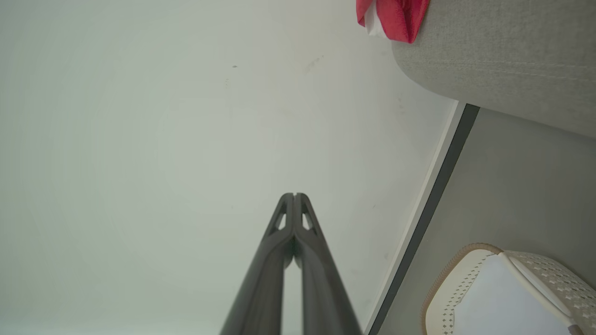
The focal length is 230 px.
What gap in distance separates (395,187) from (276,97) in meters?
0.409

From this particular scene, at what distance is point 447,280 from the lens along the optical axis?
45.0 cm

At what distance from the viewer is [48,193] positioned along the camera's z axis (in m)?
0.576

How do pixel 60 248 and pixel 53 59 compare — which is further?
pixel 60 248

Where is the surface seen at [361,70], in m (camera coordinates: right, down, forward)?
(0.146, -0.256, 0.495)

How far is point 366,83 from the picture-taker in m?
0.509

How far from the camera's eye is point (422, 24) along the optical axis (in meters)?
0.252

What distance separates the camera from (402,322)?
80.3cm

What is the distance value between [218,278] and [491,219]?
806 millimetres

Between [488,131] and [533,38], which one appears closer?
[533,38]

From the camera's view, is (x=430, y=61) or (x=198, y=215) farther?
(x=198, y=215)

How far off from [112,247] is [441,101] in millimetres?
1009

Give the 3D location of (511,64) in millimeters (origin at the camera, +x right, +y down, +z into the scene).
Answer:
(172, -96, 168)

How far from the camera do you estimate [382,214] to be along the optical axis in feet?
2.241

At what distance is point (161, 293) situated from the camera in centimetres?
79.3

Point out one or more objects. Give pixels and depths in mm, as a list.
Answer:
- clothing (396, 18): 253 mm
- seat (503, 60): 173 mm

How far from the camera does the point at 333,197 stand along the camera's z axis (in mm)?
645

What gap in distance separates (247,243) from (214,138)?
0.339m
